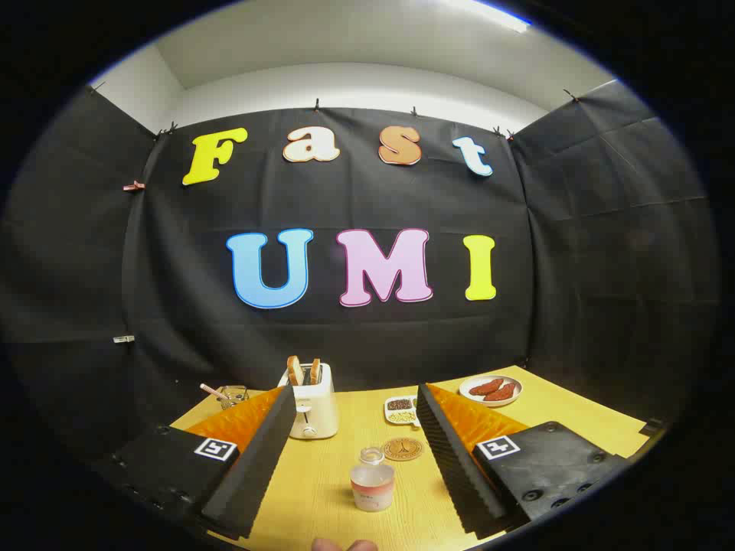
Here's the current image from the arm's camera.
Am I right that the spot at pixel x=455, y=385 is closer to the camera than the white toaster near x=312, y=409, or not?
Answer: no
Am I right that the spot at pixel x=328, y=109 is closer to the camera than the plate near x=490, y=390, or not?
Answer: no
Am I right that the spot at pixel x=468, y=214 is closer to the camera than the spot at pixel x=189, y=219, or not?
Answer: no
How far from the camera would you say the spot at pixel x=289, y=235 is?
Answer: 32.2 inches
